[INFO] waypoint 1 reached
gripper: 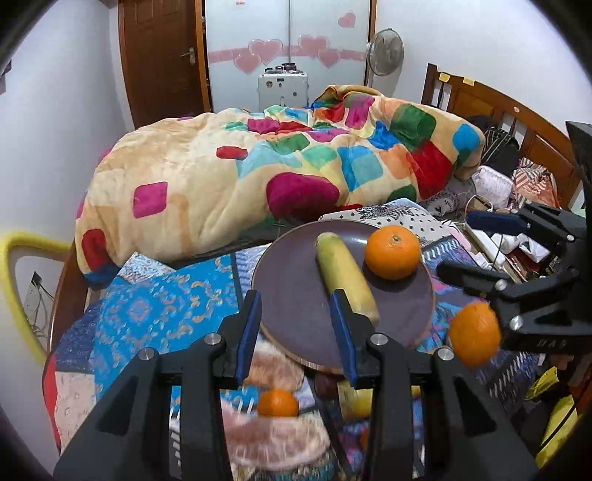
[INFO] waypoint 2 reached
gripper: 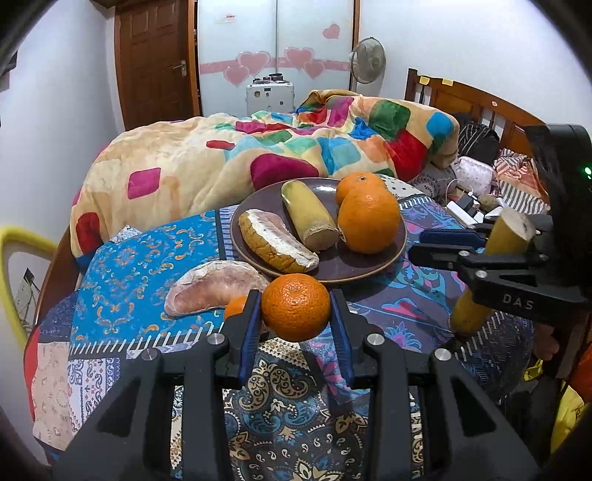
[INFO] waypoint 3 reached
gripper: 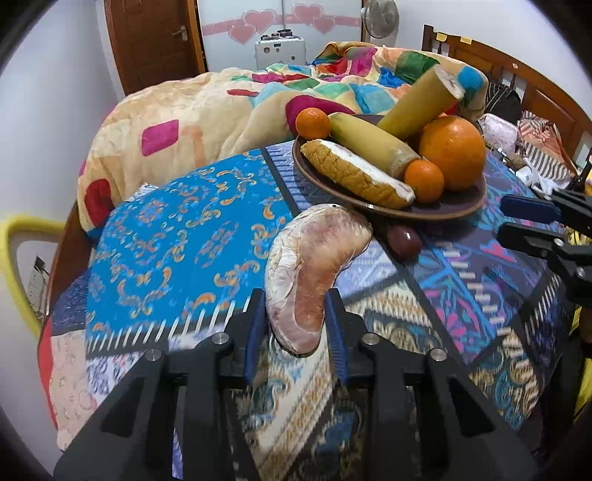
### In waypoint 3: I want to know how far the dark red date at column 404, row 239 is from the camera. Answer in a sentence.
Looking through the camera, the dark red date at column 404, row 239 is about 13.3 centimeters away.

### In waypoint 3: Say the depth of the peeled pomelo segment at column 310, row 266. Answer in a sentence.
In camera coordinates, the peeled pomelo segment at column 310, row 266 has a depth of 12.5 centimeters.

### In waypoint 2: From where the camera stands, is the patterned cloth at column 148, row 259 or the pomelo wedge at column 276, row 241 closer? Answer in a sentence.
Between the pomelo wedge at column 276, row 241 and the patterned cloth at column 148, row 259, the nearer to the camera turns out to be the pomelo wedge.

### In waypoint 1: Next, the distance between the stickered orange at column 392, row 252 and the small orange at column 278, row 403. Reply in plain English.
Straight-line distance, the stickered orange at column 392, row 252 to the small orange at column 278, row 403: 17.6 centimeters.

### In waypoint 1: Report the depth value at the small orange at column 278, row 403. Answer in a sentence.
The range from the camera to the small orange at column 278, row 403 is 14.0 centimeters.

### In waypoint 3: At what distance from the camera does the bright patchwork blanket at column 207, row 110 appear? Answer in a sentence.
As far as I can tell, the bright patchwork blanket at column 207, row 110 is 39.7 centimeters from the camera.

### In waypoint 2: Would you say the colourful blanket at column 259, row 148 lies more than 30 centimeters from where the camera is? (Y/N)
Y.

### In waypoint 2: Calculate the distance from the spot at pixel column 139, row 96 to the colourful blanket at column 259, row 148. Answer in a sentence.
Taking depth into account, the spot at pixel column 139, row 96 and the colourful blanket at column 259, row 148 are 238.9 centimeters apart.

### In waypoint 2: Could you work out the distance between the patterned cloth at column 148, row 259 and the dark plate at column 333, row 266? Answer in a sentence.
The 3D distance between the patterned cloth at column 148, row 259 and the dark plate at column 333, row 266 comes to 20.9 centimeters.

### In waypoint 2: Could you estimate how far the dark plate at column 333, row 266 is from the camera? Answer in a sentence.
The dark plate at column 333, row 266 sits 20.7 centimeters from the camera.

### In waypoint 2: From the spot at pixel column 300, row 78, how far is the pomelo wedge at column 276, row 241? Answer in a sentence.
As the crow flies, the spot at pixel column 300, row 78 to the pomelo wedge at column 276, row 241 is 208.7 centimeters.

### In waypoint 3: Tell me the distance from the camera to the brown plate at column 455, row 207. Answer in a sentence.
The brown plate at column 455, row 207 has a depth from the camera of 14.6 centimeters.

